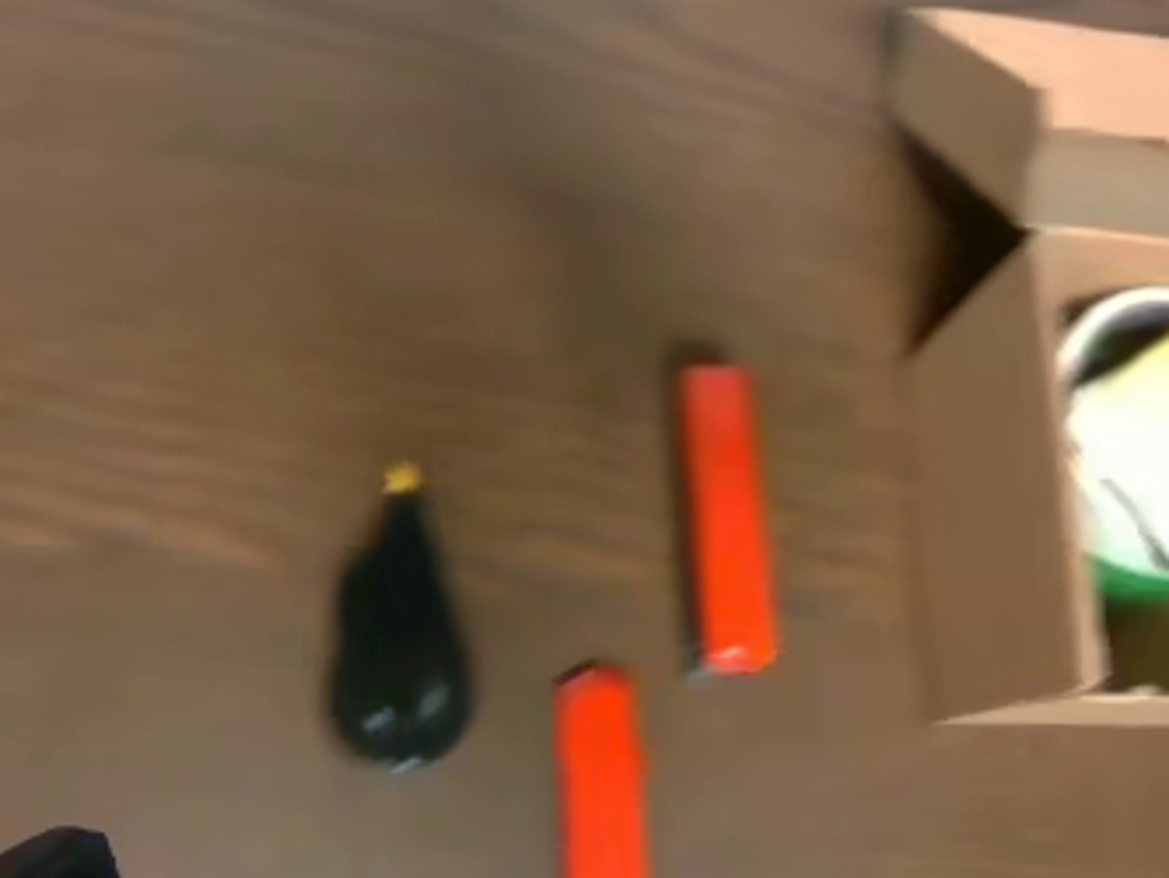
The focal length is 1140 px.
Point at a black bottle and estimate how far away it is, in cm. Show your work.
Location: (393, 652)
Edges: (400, 463), (400, 767)
Size in pixels = 767 - 463 = 304 px
Physical size: about 9.7 cm
Distance = focal length * physical size / size in pixels = 1140 * 9.7 / 304 = 36.4 cm
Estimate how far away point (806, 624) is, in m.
0.391
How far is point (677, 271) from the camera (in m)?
0.422
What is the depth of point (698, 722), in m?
0.375
